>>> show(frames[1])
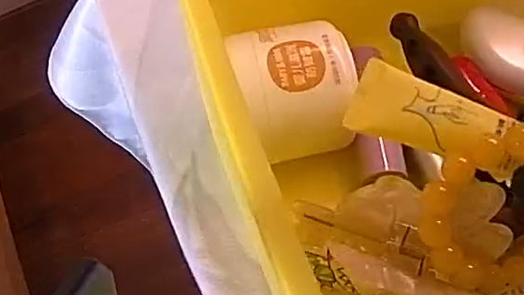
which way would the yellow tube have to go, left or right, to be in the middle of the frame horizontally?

Left.

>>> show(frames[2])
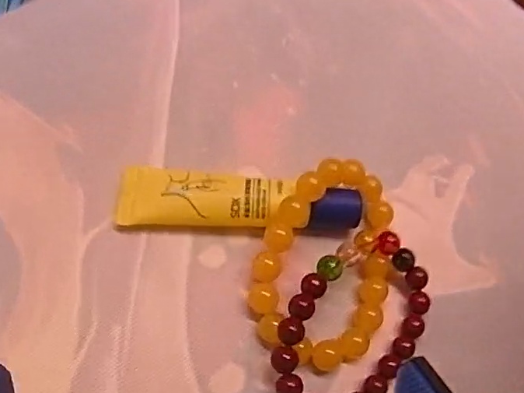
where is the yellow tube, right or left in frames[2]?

Left.

